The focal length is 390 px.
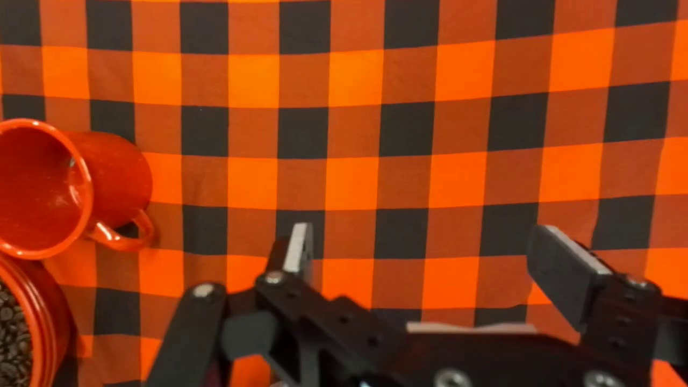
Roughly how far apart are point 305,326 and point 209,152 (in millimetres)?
260

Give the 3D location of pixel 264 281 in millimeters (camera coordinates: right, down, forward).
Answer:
(-24, 25, 115)

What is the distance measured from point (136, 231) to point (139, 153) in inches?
2.64

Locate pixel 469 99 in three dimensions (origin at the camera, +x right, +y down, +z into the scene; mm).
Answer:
(92, -71, 294)

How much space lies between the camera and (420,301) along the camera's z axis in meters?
0.318

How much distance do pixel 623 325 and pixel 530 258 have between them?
71mm

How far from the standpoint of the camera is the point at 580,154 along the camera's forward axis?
0.289 m

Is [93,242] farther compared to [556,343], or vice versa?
[93,242]

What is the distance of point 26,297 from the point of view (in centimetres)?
28.5

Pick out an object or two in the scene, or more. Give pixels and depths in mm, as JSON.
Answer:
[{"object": "round red bowl", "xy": [51, 322], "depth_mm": 298}, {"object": "glossy red mug", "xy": [121, 169], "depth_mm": 292}]

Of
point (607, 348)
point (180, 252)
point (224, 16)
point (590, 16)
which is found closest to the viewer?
point (607, 348)

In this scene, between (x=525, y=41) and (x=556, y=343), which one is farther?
(x=525, y=41)

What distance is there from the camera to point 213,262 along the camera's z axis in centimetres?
33.7

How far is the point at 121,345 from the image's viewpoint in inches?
13.91

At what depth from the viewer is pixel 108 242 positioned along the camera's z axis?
27.6cm

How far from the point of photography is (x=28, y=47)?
13.06 inches

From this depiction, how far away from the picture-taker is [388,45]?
29.6 cm
